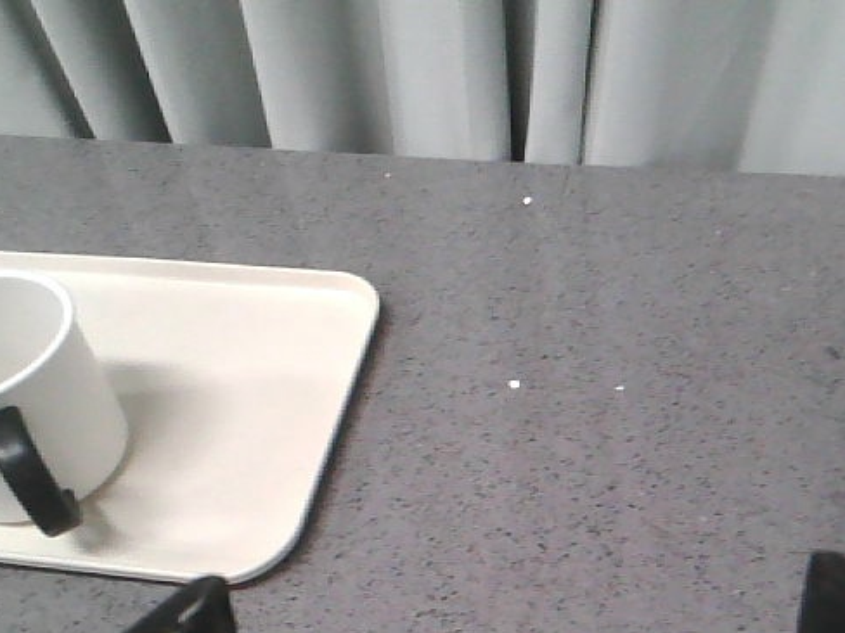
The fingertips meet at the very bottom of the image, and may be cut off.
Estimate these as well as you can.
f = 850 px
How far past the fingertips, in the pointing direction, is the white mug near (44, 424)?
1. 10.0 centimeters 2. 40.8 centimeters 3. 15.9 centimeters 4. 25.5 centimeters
4

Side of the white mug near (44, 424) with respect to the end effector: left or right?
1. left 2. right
1

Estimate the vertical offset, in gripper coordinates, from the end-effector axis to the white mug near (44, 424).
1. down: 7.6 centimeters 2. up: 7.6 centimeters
1

